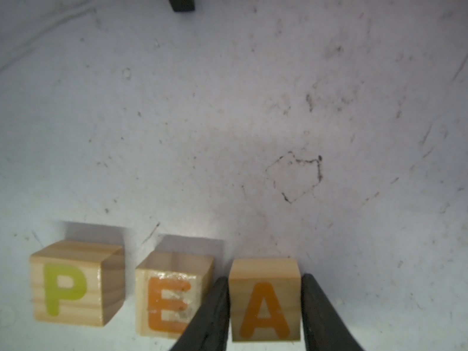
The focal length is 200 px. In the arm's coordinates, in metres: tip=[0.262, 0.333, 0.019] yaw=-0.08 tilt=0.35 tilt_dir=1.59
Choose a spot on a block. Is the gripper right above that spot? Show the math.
Block: pixel (264, 299)
Going straight down, the gripper lands at: (264, 286)
Offset right in the image ~ 0.001 m
Offset up in the image ~ 0.002 m
Image right, in the arm's axes = (cos(yaw), sin(yaw)) = (cos(-0.08), sin(-0.08)) = (0.997, -0.080)
Image up, in the arm's axes = (-sin(yaw), cos(yaw)) = (0.080, 0.997)
Move = offset right * image right + offset up * image up = 0.001 * (0.997, -0.080) + 0.002 * (0.080, 0.997) = (0.001, 0.002) m
Goal = tip + move = (0.262, 0.333) + (0.001, 0.002) = (0.263, 0.335) m
Length of the move = sqrt(0.001**2 + 0.002**2) = 0.002 m
Lined up (within 0.02 m)? 0.002 < 0.02, so yes
